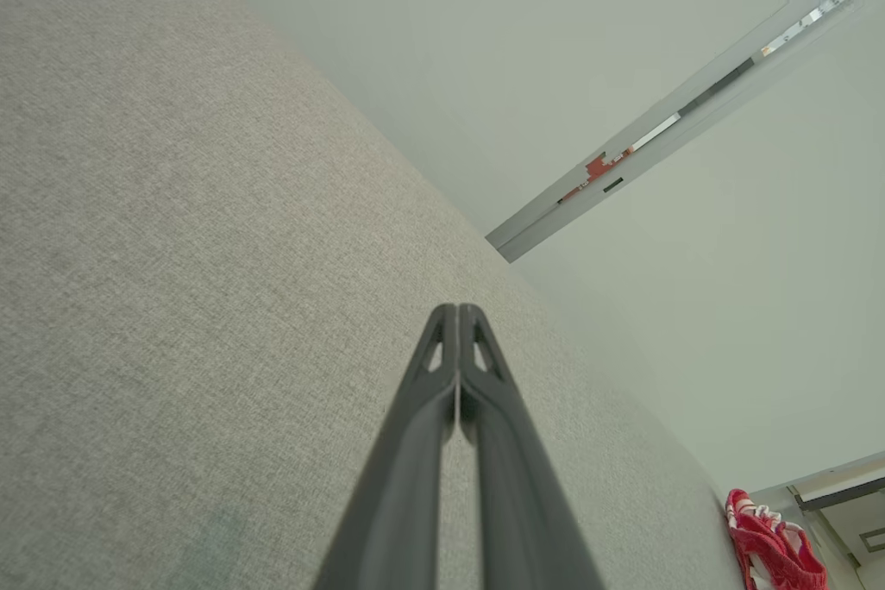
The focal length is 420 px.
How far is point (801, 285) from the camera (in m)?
0.756
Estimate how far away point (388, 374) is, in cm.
24.5
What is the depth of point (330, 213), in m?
0.284
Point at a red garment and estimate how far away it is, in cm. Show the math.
Pixel: (782, 568)
Edge pixels: (741, 567), (810, 546)
Size in pixels = sqrt((810 - 741)**2 + (567 - 546)**2) = 72 px
Physical size ~ 8.2 cm
Depth = focal length * physical size / size in pixels = 420 * 8.2 / 72 = 47.8 cm
